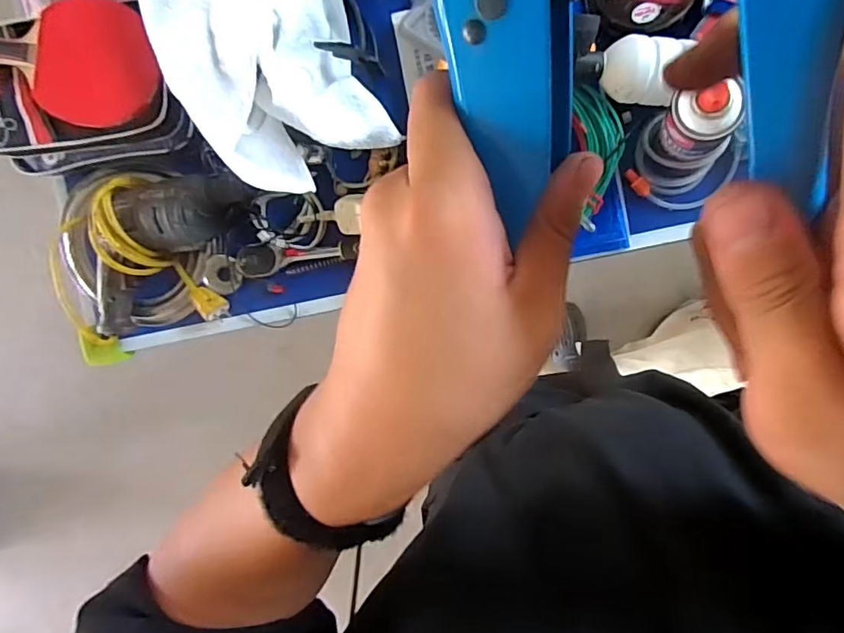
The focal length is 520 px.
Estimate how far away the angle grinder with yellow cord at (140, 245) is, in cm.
66.2
